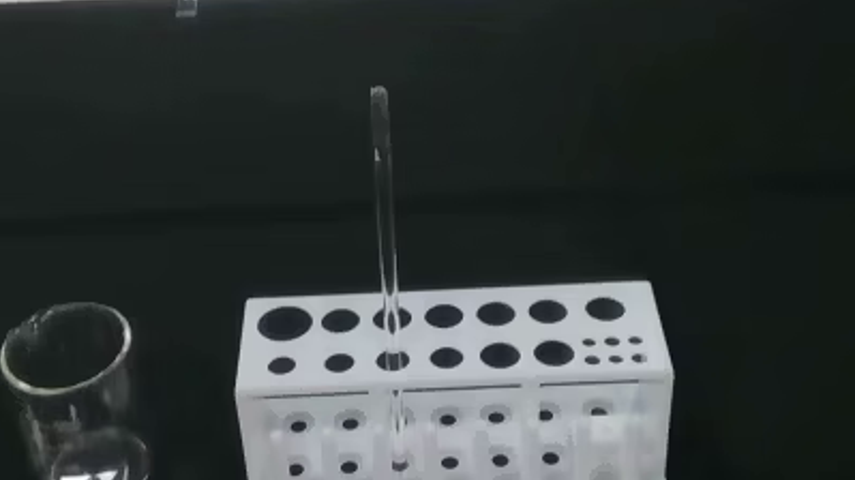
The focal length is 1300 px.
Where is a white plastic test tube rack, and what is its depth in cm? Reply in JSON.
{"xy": [538, 386], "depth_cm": 68.1}
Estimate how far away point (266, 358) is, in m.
0.696
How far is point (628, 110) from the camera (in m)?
1.031
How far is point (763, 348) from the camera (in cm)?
81.1
